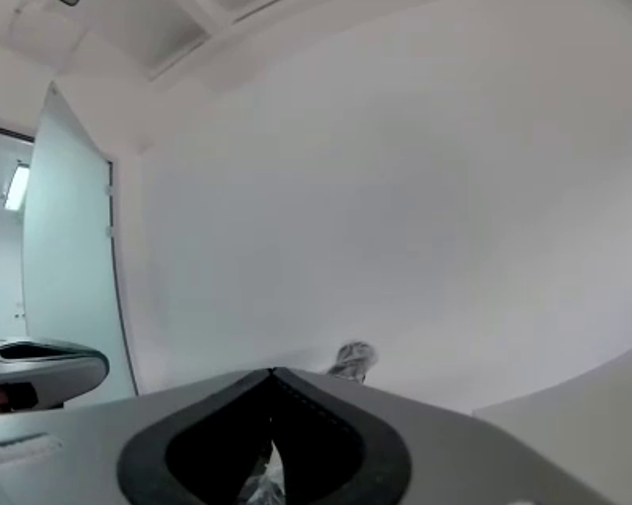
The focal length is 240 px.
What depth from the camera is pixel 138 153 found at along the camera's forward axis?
1.559 meters

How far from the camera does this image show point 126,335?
3.830ft

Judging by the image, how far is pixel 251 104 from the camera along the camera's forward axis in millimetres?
1291

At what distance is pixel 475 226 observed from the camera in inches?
36.23

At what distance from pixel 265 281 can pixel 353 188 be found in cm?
61.9

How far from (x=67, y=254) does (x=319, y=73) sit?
5.874ft

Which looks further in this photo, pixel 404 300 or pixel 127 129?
pixel 127 129

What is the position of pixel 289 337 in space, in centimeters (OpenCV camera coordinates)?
(-12.1, 41.3, 112.0)

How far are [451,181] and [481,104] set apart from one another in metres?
0.429

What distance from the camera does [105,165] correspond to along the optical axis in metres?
1.275

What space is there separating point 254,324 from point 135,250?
1.046m

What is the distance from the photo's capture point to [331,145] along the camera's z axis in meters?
1.122

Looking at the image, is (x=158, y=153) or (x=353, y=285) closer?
(x=353, y=285)

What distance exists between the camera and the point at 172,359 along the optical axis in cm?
134.3

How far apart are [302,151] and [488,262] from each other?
3.220 ft

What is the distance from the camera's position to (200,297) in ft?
4.272

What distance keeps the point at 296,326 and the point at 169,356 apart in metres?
0.980

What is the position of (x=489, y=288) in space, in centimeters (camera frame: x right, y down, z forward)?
(71.1, 14.2, 88.8)

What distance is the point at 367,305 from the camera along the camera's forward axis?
3.376 ft

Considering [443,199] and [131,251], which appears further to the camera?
[131,251]

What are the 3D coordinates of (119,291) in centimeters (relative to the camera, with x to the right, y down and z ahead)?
(-123.3, 25.3, 120.7)
